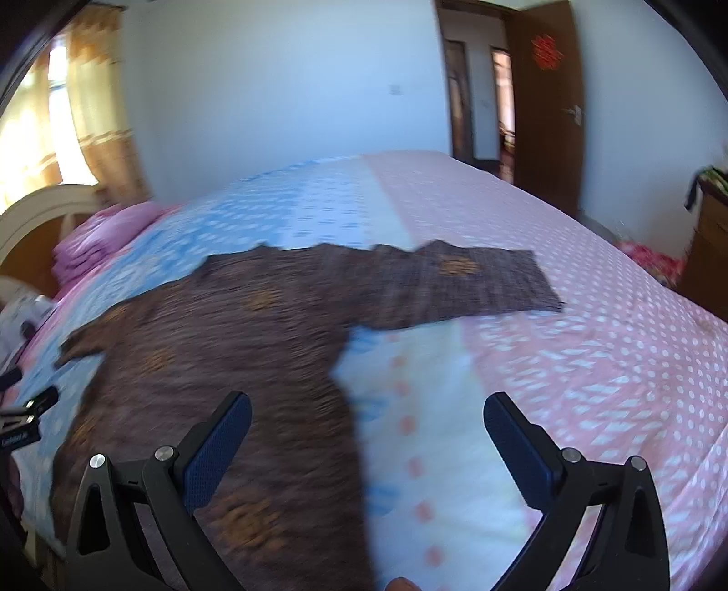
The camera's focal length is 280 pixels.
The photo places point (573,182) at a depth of 1.54 m.
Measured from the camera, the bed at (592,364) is 0.20 m away.
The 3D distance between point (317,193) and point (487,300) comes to 0.59 m.
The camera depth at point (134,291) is 0.44 m.
